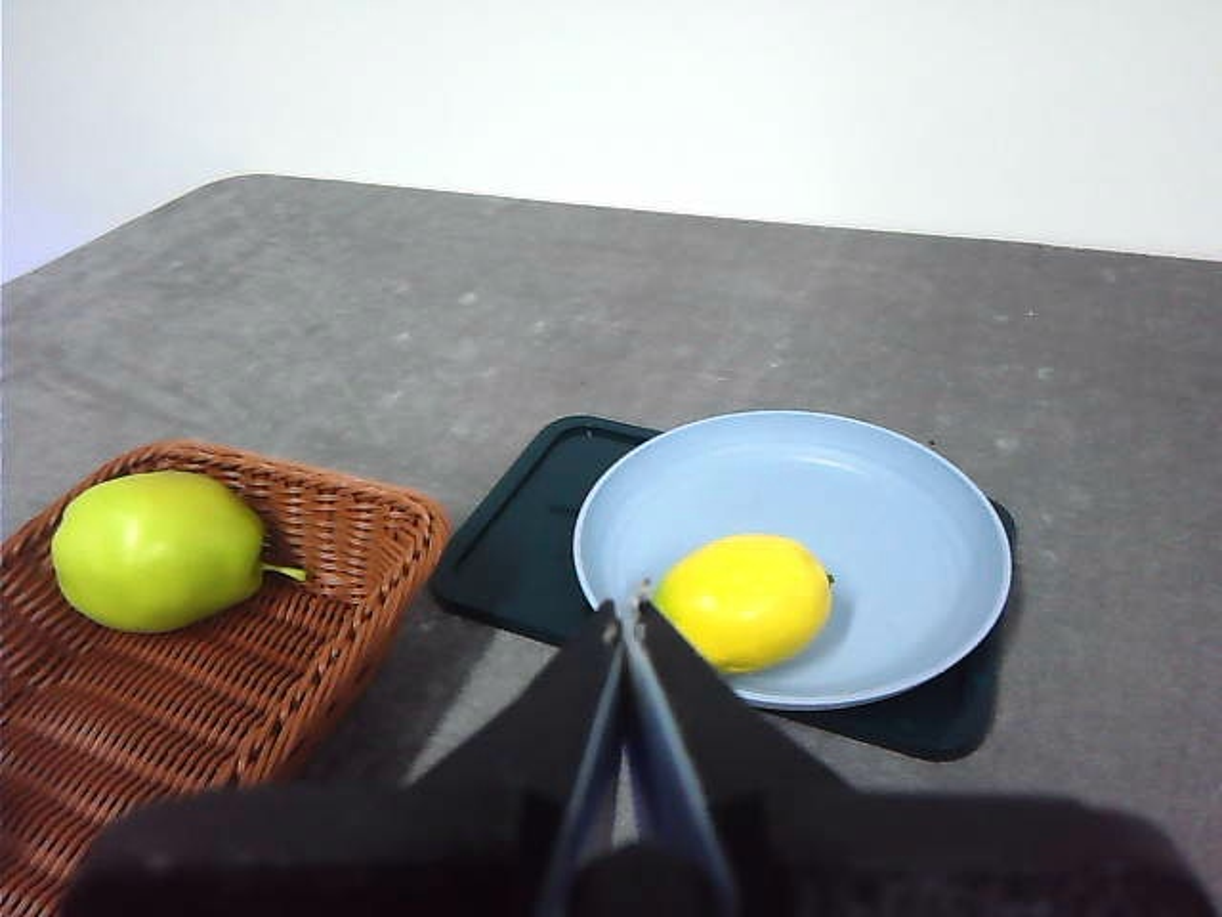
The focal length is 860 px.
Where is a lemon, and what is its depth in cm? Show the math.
Location: (745, 600)
Endpoints: (703, 547), (799, 651)
Size in pixels = √((799 − 703)² + (651 − 547)²) = 142 px
Physical size ≈ 5.6 cm
Distance = focal length × physical size ÷ size in pixels = 860 × 5.6 ÷ 142 = 33.9 cm
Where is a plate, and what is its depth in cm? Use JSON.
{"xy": [917, 497], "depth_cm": 43.2}
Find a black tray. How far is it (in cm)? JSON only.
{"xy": [526, 516], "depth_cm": 46.4}
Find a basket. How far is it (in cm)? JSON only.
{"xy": [342, 528], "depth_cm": 40.7}
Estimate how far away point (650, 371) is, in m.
0.576
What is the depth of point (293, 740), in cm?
30.0
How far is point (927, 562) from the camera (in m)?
0.405
